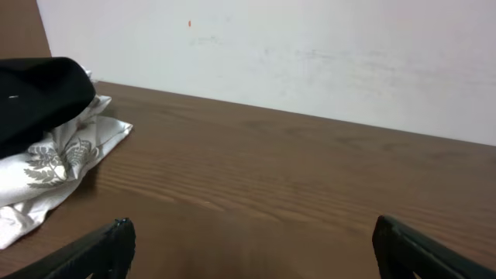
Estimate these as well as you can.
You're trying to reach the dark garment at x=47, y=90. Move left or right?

left

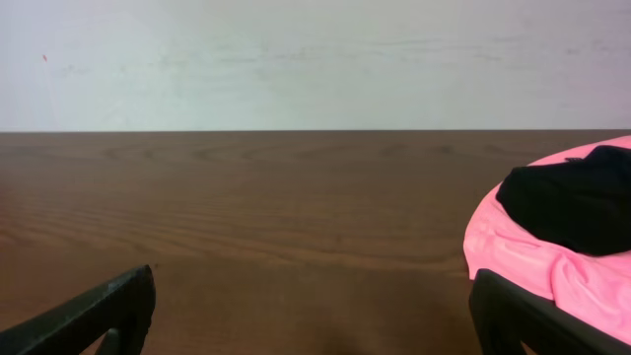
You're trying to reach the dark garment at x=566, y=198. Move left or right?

right

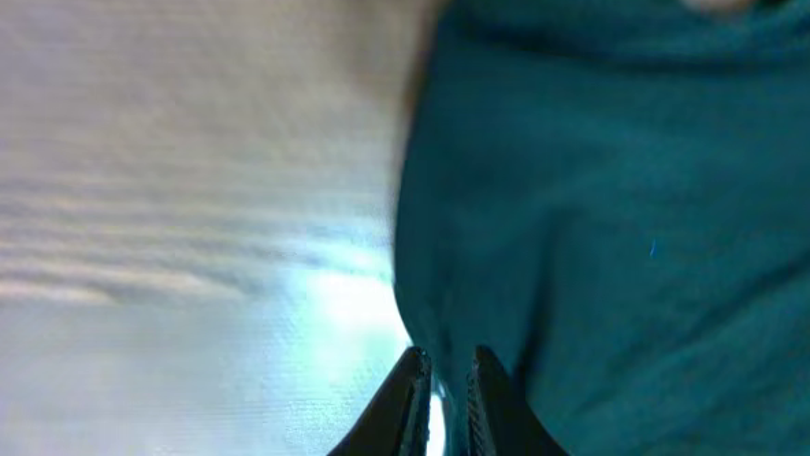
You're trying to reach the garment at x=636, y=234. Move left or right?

right

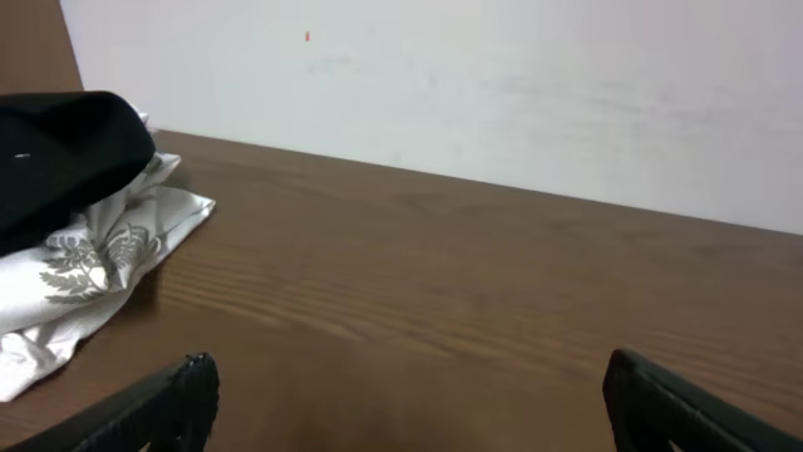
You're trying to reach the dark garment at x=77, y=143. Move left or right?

left

